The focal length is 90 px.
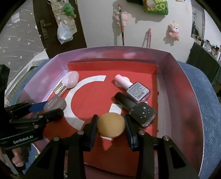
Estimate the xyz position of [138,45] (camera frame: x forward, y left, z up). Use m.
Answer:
(1.079, -0.424, 0.773)

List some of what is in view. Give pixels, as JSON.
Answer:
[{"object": "plush toys", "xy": [174, 32]}]

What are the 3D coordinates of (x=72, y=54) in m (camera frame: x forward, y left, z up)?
(0.206, 0.112, 0.120)

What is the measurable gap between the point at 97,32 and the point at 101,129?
1463 mm

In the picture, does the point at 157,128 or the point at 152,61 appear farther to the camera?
the point at 152,61

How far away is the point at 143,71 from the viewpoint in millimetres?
183

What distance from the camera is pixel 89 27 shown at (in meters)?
1.02

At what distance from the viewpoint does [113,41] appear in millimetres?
1156

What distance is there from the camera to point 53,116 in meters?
0.11

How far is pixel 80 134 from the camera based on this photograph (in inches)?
2.87

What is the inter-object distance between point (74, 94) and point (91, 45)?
147.3 cm

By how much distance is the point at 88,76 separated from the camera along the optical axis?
0.21 meters

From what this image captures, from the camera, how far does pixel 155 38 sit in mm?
900

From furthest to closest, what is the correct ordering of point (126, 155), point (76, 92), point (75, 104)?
point (76, 92) > point (75, 104) > point (126, 155)

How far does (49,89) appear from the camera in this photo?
8.08 inches

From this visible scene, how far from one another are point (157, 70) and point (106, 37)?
51.43 inches

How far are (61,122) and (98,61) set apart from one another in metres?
0.17

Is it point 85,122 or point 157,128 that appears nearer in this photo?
point 157,128
